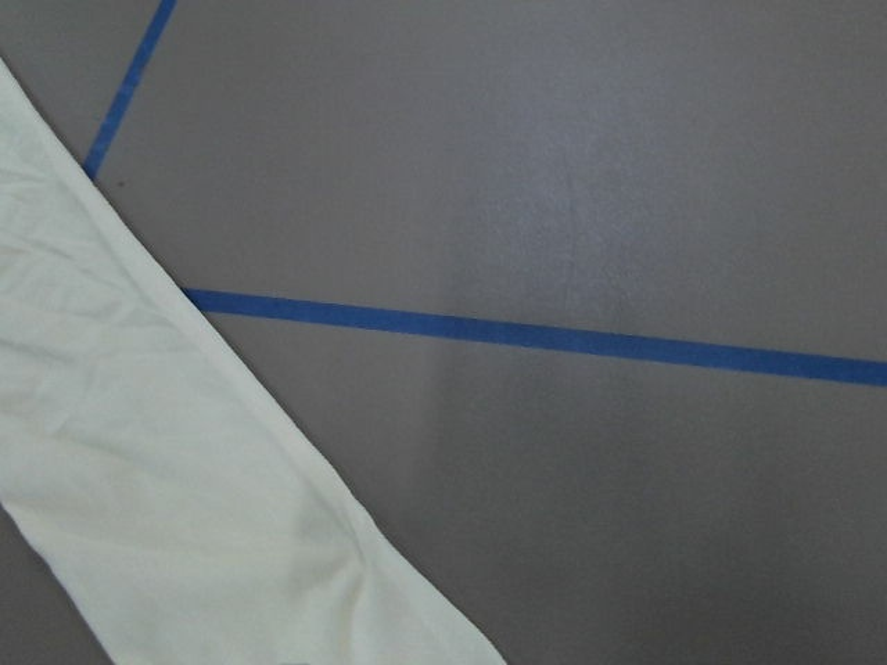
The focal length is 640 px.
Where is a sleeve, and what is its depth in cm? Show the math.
Pixel: (154, 473)
Edges: (33, 546), (246, 368)
Apparent span = √((246 − 33)² + (546 − 368)²) = 278 px
Real span ≈ 10.6 cm
Distance = focal length × real span / apparent span = 640 × 10.6 / 278 = 24.4 cm
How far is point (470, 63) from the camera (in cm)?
32.2
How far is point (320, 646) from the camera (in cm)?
22.2
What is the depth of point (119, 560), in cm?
24.3
